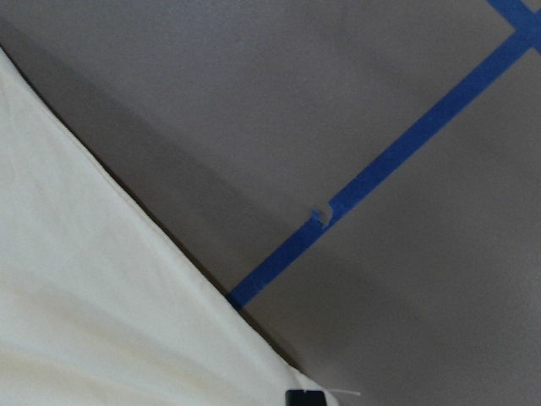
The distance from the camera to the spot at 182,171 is 0.20 metres.
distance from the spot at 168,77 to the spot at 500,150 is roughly 0.17 metres
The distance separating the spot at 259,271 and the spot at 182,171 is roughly 0.06 metres.
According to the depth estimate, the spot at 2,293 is 0.21 metres from the camera.
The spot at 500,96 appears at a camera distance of 0.18 metres.
